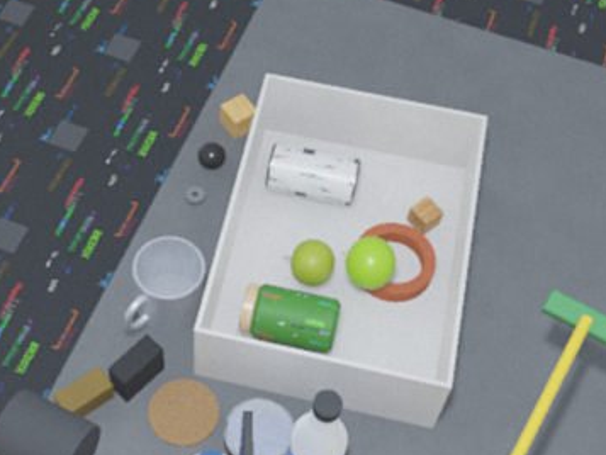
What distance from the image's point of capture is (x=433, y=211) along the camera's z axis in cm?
150.9

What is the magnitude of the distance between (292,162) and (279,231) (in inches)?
3.81

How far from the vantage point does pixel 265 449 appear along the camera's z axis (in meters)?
1.31

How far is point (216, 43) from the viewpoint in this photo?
9.408ft

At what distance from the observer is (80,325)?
2408 mm

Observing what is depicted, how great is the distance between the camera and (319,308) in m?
1.38

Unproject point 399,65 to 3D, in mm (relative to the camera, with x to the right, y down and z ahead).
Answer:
(146, -245, 1689)

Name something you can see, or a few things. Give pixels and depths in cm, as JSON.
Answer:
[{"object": "bottle", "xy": [316, 450], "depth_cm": 118.8}, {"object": "block", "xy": [425, 216], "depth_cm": 150.3}, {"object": "cube", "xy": [238, 116], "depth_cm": 156.5}, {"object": "can", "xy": [313, 174], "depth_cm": 149.2}]

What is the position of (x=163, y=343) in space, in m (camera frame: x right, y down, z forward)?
(-0.177, 0.148, 1.411)

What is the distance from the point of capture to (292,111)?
1554 mm

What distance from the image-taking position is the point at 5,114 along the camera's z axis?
8.838 feet

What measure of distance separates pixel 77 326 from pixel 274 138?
99.0cm

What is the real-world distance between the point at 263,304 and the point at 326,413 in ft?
0.88

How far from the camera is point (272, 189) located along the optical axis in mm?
1519

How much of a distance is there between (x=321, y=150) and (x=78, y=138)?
1230 mm
